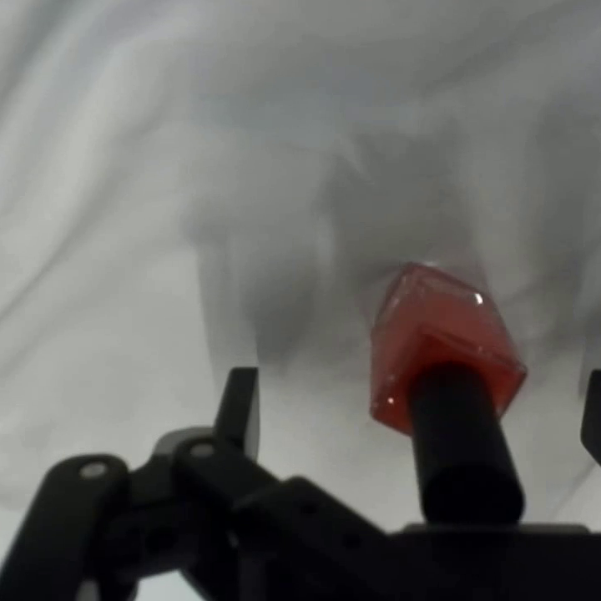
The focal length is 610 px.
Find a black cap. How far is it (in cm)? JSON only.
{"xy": [465, 441], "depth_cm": 10.8}
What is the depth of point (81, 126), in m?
0.16
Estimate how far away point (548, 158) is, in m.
0.15
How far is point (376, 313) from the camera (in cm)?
17.3
